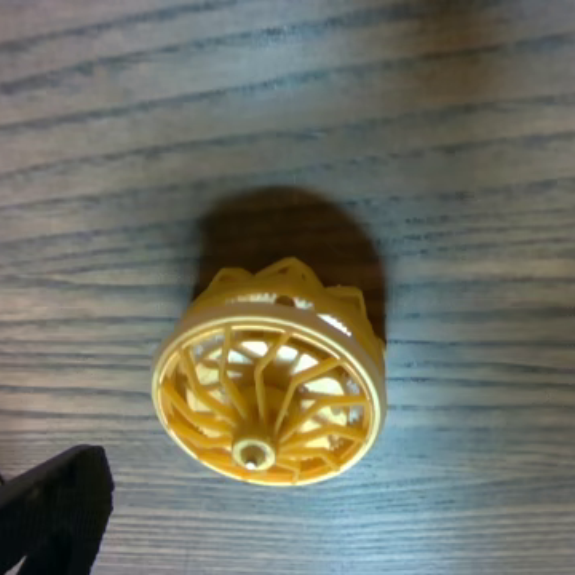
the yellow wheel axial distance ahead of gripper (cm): 1.7
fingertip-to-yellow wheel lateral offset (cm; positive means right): -1.6
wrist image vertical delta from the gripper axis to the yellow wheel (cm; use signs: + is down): -1.3
